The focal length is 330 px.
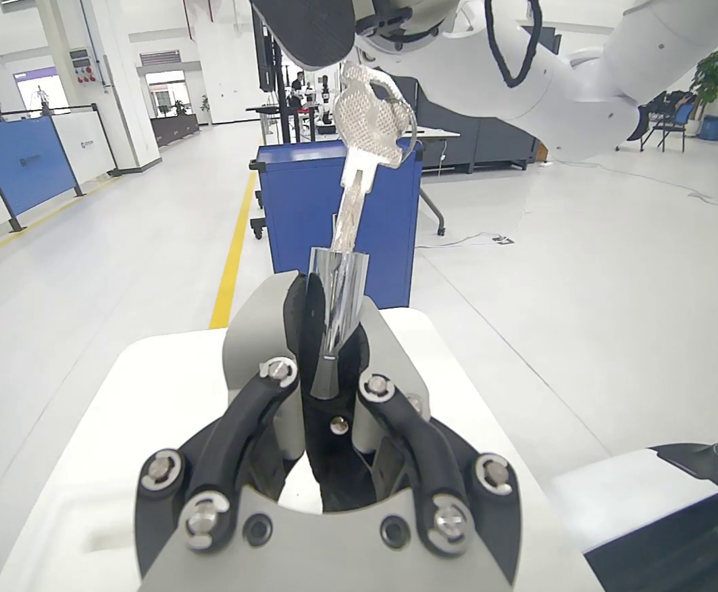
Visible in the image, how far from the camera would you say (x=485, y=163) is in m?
4.201

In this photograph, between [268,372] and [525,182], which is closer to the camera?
[268,372]

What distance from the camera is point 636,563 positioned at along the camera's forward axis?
0.513 metres

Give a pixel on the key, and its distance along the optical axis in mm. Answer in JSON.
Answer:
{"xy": [370, 117], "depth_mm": 118}

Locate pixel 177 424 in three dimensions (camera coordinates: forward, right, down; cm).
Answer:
(43.6, -26.1, 18.6)

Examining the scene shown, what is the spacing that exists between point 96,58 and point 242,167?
2598 mm

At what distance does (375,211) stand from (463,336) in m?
0.721

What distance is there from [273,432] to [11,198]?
4.778 m

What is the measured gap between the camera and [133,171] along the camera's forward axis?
16.212 ft

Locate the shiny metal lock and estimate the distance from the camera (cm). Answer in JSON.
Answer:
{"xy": [334, 292], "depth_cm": 10.3}

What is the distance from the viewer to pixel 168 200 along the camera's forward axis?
3606 millimetres

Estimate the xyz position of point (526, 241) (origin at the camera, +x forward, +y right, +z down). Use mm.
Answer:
(2460, 1222, -399)

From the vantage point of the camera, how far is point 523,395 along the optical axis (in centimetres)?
127.2

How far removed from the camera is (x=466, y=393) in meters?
0.496

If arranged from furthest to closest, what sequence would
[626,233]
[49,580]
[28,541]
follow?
1. [626,233]
2. [28,541]
3. [49,580]

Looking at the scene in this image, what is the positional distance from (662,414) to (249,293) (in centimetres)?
194.2

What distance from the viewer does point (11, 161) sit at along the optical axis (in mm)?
2943

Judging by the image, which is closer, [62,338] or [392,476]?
[392,476]

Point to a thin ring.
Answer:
(409, 128)

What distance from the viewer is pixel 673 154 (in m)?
4.684
